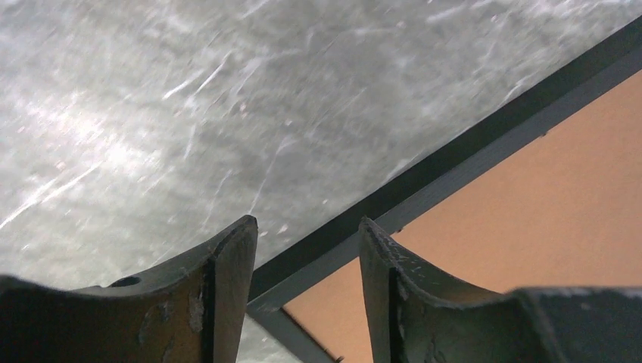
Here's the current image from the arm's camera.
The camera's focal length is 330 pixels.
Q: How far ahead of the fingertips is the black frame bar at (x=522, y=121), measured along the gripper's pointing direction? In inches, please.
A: About 3.5 in
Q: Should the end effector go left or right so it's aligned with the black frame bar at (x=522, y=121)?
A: Right
